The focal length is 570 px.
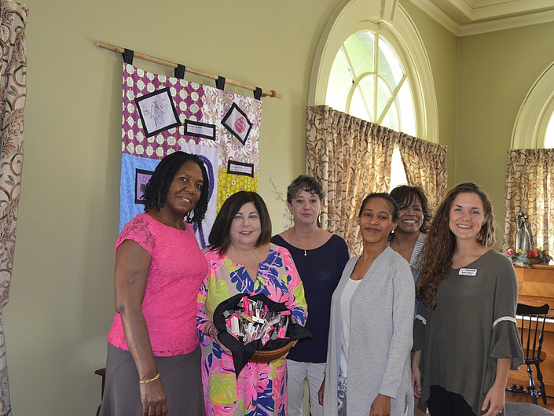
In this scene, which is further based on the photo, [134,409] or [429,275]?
[429,275]

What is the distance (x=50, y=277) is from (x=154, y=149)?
825 mm

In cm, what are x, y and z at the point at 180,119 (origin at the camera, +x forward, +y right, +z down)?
(313, -53, -49)

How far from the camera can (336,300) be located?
2323 mm

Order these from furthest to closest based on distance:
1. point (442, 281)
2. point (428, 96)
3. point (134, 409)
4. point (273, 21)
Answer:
1. point (428, 96)
2. point (273, 21)
3. point (442, 281)
4. point (134, 409)

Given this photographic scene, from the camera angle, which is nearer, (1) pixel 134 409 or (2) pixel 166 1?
(1) pixel 134 409

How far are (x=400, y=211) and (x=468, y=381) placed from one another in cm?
101

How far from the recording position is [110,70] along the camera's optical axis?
2843mm

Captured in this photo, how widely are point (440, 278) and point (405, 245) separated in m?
0.68

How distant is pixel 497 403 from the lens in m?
2.05

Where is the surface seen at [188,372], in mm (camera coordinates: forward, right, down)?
(2038, -314, 585)

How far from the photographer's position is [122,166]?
282 centimetres

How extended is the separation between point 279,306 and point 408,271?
52 centimetres

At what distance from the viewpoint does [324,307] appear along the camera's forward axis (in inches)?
104

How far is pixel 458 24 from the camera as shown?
652cm

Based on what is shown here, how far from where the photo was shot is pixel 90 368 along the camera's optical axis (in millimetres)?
2758

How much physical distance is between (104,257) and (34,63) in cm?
95

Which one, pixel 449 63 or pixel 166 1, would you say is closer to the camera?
pixel 166 1

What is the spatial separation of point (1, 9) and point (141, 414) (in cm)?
166

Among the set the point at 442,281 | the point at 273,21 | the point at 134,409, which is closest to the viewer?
the point at 134,409

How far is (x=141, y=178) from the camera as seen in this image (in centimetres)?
289

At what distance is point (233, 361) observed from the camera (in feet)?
6.63

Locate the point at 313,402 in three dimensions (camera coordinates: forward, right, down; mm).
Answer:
(2715, 172, 925)
